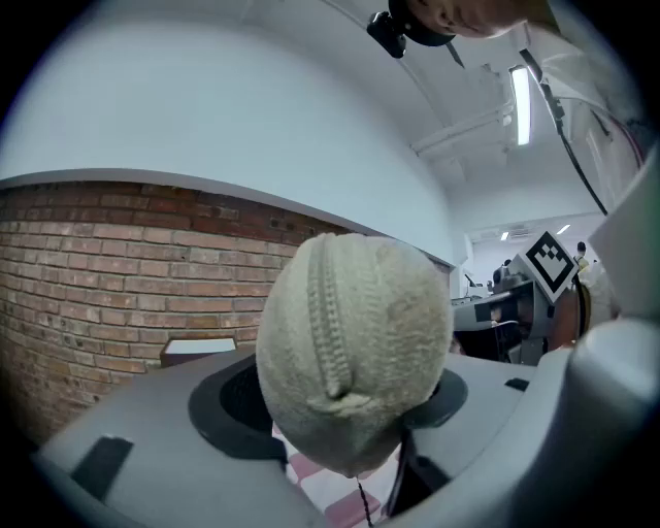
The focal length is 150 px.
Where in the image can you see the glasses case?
[351,350]

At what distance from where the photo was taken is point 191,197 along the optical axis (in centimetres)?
44.3

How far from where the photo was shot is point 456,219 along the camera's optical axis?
2.35 metres

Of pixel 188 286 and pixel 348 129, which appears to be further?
pixel 348 129

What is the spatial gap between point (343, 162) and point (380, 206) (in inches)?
13.65

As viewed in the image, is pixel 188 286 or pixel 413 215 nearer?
pixel 188 286

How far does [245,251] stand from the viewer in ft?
1.89

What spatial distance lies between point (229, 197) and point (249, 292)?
0.39 meters

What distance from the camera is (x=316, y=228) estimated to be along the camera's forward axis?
2.577 ft

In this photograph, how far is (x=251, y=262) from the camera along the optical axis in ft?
1.92

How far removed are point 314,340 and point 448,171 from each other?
3345 millimetres

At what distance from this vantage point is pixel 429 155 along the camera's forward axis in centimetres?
180.0

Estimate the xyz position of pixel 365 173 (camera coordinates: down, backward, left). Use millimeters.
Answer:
(-573, -855, -222)

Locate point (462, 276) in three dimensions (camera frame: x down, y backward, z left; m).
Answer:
(0.173, -2.330, -2.426)

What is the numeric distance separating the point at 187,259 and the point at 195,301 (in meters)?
0.15

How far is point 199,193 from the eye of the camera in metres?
0.46

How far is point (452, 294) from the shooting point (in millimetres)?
2353
